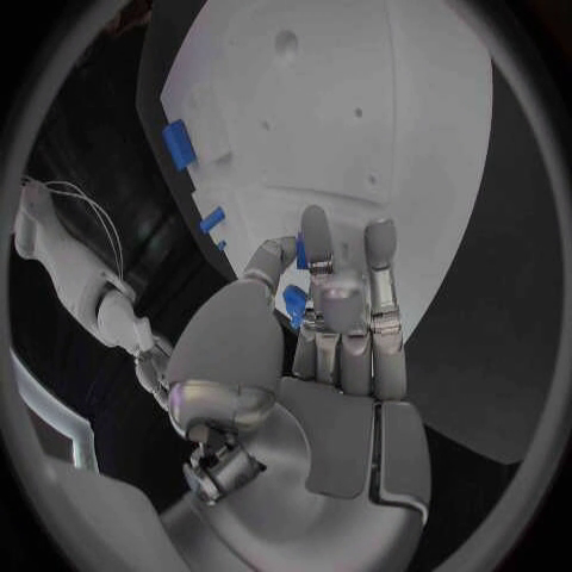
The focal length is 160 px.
The picture puts the spot at pixel (281, 193) at a depth of 0.132 m.
The spot at pixel (165, 283) is farther from the camera than the spot at pixel (259, 213) by 0.948 m.
Measured from the camera, the spot at pixel (337, 156) is 0.081 m away.
The straight-line distance between the spot at pixel (368, 196) and the spot at pixel (418, 292) is 0.070 m.
Seen from the camera, the spot at pixel (368, 196) lies at a depth of 0.083 m.
The distance from the spot at pixel (259, 213) to the spot at pixel (337, 156) is 0.110 m.
Measured from the camera, the spot at pixel (418, 292) is 0.100 m away.
